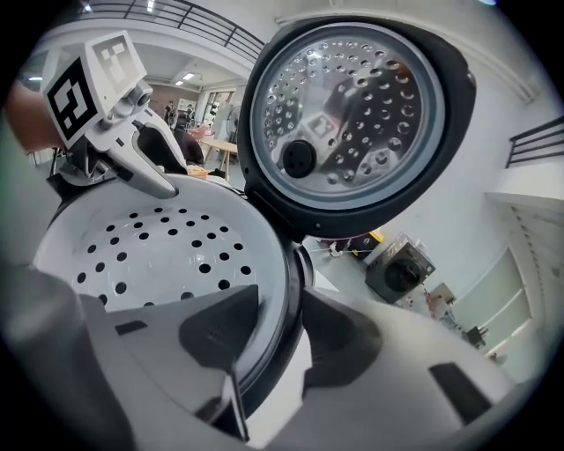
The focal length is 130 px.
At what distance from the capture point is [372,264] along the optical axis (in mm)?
1893

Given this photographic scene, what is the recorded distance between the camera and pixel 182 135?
1201 mm

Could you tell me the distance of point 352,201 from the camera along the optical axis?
120 mm

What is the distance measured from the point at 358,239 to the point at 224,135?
4.491m

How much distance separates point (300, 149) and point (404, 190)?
4.56 inches

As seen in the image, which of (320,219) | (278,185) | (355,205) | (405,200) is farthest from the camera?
(278,185)

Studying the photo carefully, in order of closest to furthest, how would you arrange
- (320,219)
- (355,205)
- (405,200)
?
(405,200) < (355,205) < (320,219)

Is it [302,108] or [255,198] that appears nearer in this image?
[302,108]

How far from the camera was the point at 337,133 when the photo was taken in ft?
0.391

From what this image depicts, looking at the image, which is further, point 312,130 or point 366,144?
point 312,130

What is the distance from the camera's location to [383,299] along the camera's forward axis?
1.511 meters

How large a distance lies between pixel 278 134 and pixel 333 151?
80mm

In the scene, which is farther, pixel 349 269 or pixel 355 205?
pixel 349 269

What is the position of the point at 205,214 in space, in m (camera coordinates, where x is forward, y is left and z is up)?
(0.149, 0.094, 0.010)

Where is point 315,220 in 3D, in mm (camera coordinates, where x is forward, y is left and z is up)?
(145, -36, 2)

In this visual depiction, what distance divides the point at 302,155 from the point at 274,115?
0.077 metres

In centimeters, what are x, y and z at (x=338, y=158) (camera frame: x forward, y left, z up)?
(12.6, -5.9, 6.8)

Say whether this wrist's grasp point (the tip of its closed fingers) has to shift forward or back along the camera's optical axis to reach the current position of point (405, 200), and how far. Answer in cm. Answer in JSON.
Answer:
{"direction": "back", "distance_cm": 2.0}

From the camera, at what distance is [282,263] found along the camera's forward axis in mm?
113

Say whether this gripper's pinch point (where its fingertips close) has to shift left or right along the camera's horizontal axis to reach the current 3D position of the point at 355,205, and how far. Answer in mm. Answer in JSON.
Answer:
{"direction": "right", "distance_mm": 77}

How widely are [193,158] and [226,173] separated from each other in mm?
512

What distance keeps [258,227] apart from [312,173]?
86 millimetres

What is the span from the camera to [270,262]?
0.388 ft

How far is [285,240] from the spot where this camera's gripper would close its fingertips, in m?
0.064

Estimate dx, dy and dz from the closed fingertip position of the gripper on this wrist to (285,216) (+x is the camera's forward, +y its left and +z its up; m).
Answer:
(0.064, -0.010, 0.061)

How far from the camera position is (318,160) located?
13.9 centimetres

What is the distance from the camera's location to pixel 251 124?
0.171 m
